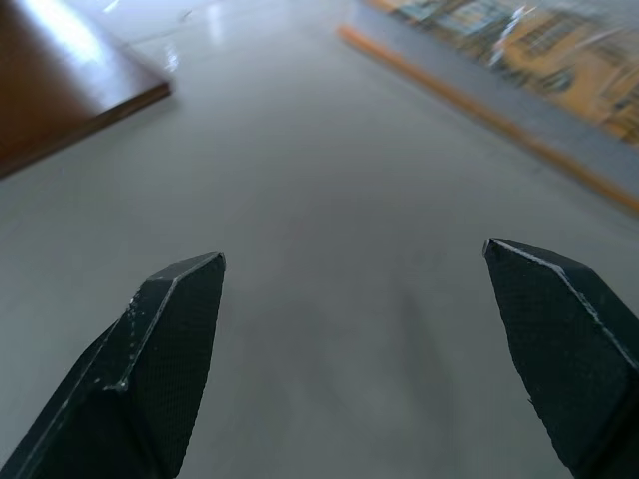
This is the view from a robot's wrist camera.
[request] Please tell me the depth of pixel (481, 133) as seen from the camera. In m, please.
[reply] Depth: 0.229 m.
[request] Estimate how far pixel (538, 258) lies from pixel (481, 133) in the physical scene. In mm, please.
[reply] Straight line: 169 mm.
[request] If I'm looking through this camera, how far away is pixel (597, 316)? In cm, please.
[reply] 6.3 cm.
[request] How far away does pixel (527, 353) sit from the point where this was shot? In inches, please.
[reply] Maybe 3.3 in.
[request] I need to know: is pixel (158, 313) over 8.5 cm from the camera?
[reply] Nope
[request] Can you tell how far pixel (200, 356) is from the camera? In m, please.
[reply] Roughly 0.083 m from the viewpoint.
